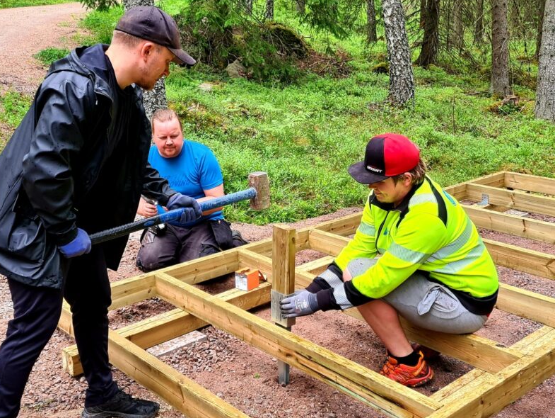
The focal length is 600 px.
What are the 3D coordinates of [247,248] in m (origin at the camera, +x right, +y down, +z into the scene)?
(-0.25, 0.32, 4.93)

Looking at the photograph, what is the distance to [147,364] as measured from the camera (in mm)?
3260

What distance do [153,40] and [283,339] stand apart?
1.75m

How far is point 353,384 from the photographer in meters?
3.08

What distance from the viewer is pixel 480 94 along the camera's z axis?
46.0 ft

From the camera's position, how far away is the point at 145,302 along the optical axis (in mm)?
4633

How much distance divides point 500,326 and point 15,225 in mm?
3394

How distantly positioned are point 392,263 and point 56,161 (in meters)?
1.77

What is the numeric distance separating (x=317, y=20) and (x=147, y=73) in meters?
10.6

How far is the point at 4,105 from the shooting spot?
30.4ft

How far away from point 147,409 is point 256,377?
77cm

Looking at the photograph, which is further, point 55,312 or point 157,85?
point 157,85

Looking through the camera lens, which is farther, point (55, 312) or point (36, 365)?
point (36, 365)

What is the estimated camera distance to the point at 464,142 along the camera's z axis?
9423 mm

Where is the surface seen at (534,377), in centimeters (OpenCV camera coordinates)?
(135, 89, 324)

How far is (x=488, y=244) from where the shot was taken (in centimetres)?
490

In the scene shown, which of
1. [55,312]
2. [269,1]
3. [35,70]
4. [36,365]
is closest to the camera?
[55,312]

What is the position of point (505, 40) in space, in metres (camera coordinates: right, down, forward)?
(4.96, -3.66, 13.33)

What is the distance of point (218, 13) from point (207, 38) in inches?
79.0

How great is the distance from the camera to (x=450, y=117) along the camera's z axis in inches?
439

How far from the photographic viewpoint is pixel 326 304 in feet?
10.9

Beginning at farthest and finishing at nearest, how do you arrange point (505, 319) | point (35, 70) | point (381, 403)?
point (35, 70)
point (505, 319)
point (381, 403)

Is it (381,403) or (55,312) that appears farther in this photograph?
(381,403)
